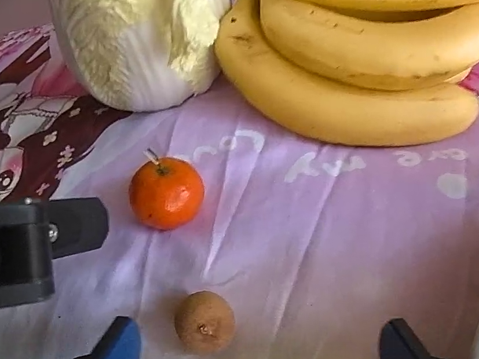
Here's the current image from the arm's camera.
How wide does the kiwi at x=203, y=320 measure, in mm? Roughly is fine.
Answer: 24
Can you tell how far the kiwi at x=203, y=320 is from the camera, in mm? Roughly is fine.
Answer: 133
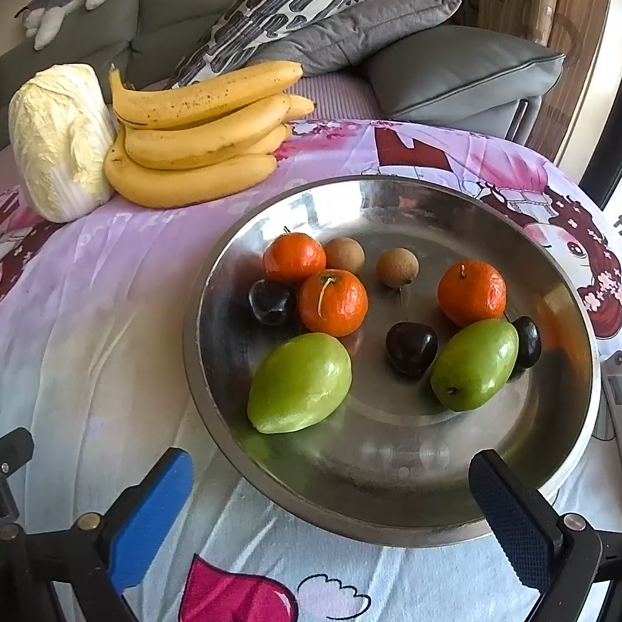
How wide does the green fruit at x=299, y=385 measure, in mm? Roughly is fine.
Answer: 54
Can you tell how far the steel bowl at x=377, y=473 is from the camera, in mm? Roughly is fine.
Answer: 151
